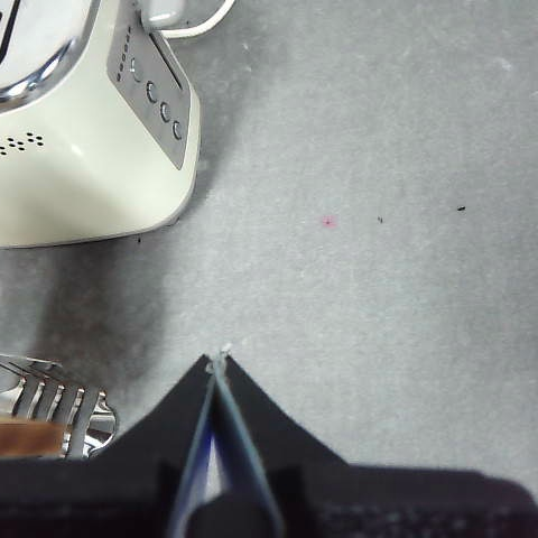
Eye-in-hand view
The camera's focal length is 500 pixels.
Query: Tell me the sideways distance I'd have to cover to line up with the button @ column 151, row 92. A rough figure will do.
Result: 48 millimeters to the left, more or less.
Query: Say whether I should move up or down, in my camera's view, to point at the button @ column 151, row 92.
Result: Up from the camera's view.
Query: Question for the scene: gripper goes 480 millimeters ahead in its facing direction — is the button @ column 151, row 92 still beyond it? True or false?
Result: false
